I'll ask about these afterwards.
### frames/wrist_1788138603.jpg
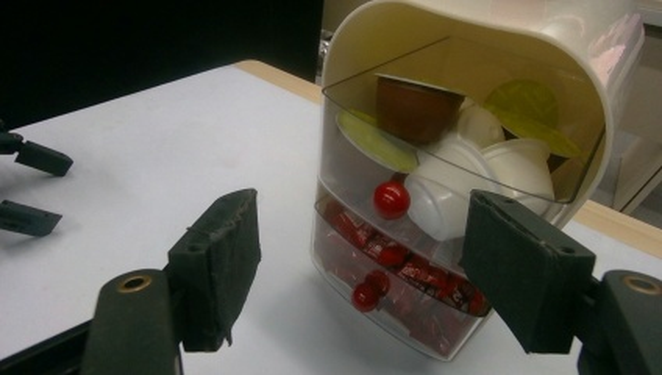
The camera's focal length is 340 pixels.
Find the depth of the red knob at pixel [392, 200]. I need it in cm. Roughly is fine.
I'd estimate 15 centimetres.
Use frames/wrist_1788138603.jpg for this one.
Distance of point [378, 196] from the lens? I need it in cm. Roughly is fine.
The camera is 15 centimetres from point [378, 196].
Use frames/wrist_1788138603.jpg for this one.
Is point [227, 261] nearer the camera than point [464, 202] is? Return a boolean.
True
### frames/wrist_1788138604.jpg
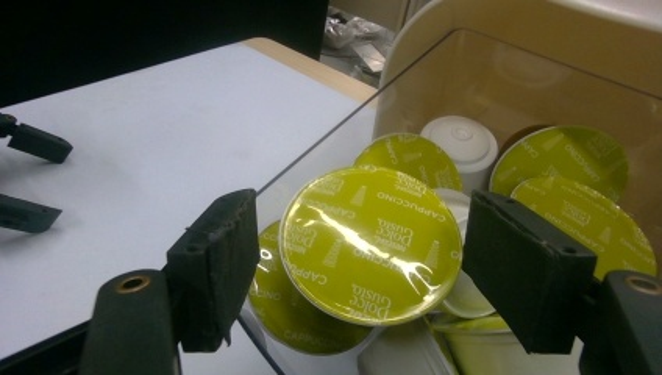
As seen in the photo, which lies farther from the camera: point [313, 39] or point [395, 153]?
It would be point [313, 39].
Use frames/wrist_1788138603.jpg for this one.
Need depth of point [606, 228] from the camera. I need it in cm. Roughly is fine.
Approximately 37 centimetres.
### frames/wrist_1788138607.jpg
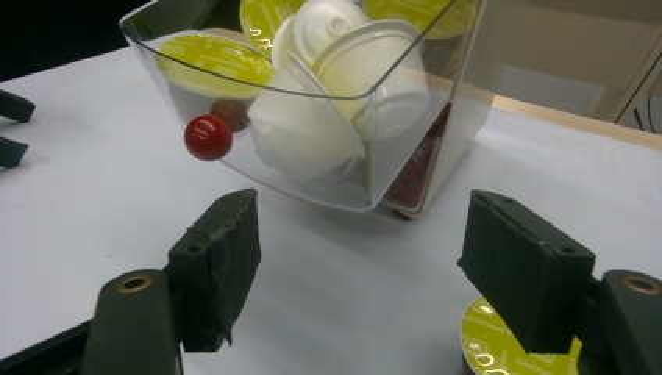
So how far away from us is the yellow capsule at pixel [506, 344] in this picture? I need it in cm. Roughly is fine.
Its depth is about 15 centimetres.
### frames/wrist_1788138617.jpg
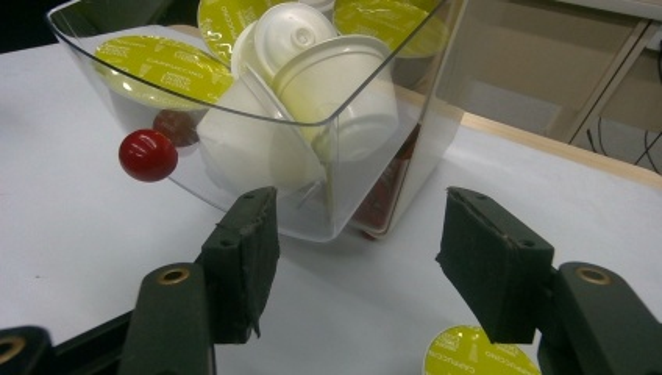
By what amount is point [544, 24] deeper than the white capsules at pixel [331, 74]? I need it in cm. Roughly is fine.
Point [544, 24] is 116 centimetres farther back.
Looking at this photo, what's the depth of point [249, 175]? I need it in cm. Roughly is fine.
Approximately 9 centimetres.
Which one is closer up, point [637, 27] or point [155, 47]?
Point [155, 47] is the nearer one.
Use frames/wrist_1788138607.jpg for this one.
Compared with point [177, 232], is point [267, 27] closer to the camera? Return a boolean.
True
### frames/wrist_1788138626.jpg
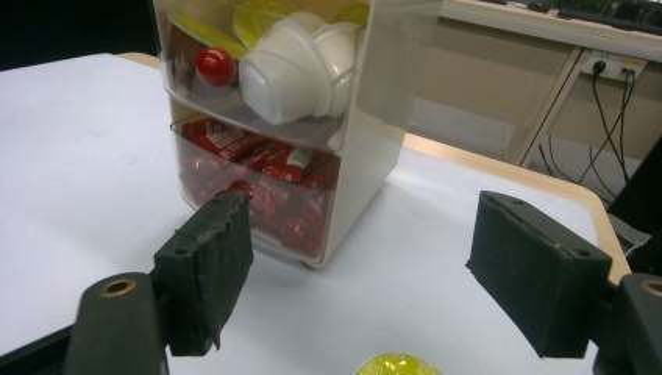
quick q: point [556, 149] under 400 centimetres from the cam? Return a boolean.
True
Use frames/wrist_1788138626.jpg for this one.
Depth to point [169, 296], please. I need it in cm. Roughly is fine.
It's about 6 centimetres away.
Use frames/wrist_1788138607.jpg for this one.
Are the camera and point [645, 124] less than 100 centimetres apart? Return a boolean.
False
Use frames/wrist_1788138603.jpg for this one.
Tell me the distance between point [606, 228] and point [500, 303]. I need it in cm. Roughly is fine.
Close to 39 centimetres.
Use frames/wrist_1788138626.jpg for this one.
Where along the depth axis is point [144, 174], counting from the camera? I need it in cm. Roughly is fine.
Somewhere near 31 centimetres.
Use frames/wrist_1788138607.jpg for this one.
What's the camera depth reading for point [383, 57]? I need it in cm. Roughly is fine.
That's 13 centimetres.
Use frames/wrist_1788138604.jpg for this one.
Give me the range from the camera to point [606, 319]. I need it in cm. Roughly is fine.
About 6 centimetres.
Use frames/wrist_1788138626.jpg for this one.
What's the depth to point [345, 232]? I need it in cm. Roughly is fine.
The camera is 24 centimetres from point [345, 232].
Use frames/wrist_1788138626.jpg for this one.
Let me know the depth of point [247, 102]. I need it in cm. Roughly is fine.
I'd estimate 18 centimetres.
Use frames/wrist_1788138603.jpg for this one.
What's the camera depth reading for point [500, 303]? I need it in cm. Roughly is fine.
Roughly 8 centimetres from the viewpoint.
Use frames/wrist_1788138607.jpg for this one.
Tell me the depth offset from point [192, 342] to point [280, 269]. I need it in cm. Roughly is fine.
Approximately 14 centimetres.
